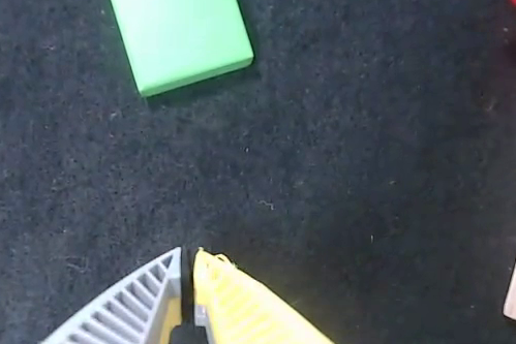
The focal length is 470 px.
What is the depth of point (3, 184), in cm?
16.1
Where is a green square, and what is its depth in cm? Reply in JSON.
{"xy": [179, 20], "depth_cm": 15.0}
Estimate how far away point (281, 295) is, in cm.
15.4
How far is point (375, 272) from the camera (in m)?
0.153
